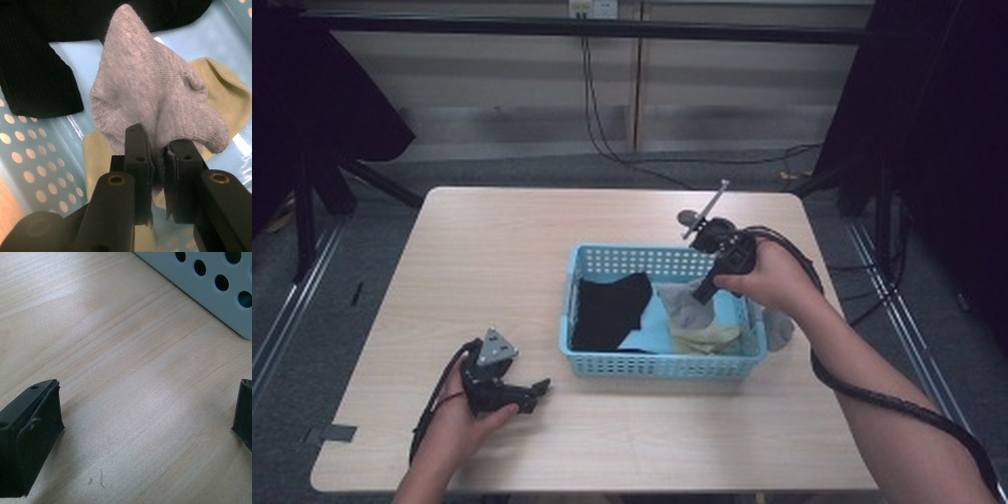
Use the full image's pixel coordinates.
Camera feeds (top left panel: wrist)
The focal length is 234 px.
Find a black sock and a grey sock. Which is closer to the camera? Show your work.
Black sock: at (23, 59), depth ≈ 19.7 cm
Grey sock: at (158, 96), depth ≈ 10.4 cm
Comparison: 10.4 < 19.7
Closer: grey sock
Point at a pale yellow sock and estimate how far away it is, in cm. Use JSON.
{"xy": [221, 91], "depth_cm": 19.5}
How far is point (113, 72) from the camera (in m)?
0.111
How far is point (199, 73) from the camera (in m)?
0.199
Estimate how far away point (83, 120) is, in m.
0.216
